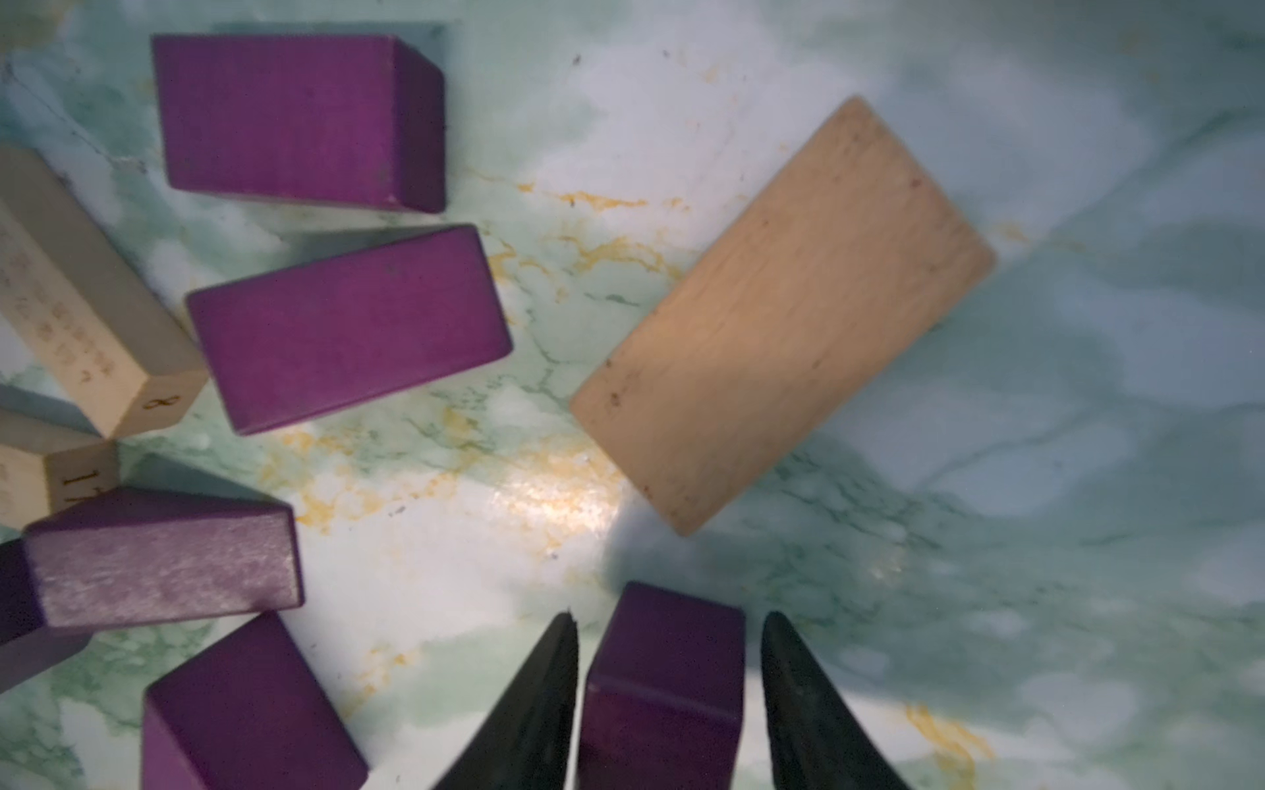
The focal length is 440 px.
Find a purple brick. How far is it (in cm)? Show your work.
Pixel: (296, 119)
Endpoints: (161, 123), (444, 123)
Size in pixels = 444 - 161 = 283 px
True size ≈ 6.2 cm
Distance = focal length · true size / size in pixels = 440 · 6.2 / 283 = 9.6 cm
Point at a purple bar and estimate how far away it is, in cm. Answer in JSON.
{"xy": [322, 336], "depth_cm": 9.5}
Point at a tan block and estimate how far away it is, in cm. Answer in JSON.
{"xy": [850, 256], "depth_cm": 6.4}
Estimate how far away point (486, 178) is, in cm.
10.0
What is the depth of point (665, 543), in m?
0.106
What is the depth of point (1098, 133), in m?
0.080
